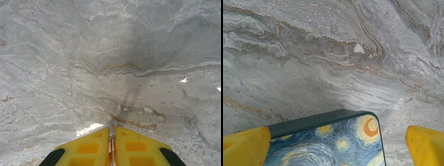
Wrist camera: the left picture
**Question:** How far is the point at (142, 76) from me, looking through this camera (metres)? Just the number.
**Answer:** 0.09

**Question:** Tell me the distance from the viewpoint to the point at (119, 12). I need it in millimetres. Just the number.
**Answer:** 85

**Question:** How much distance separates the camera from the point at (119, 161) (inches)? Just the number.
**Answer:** 2

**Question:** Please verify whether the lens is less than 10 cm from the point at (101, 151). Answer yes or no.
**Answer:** yes

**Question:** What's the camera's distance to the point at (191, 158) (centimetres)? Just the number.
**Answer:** 10

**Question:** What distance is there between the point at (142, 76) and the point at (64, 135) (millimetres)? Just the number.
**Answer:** 83

